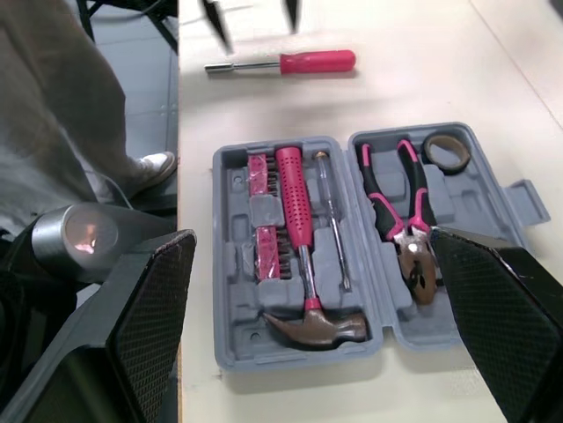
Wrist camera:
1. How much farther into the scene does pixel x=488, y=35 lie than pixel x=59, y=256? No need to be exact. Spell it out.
two inches
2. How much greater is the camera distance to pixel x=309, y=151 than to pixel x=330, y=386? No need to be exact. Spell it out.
three inches
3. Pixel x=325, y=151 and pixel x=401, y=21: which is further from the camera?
pixel x=401, y=21
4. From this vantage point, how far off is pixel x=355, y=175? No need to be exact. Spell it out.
twelve inches
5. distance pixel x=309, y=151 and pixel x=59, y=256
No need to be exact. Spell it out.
eleven inches
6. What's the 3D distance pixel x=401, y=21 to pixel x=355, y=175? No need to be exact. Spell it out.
eleven inches
